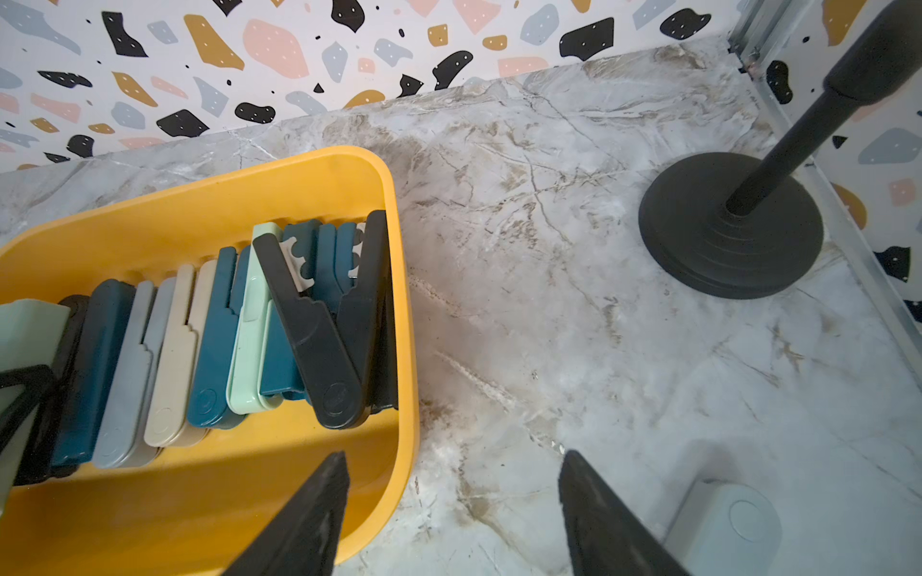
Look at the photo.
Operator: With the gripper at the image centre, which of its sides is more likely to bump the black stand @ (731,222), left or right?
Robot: Right
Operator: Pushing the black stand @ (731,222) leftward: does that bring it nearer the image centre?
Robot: Yes
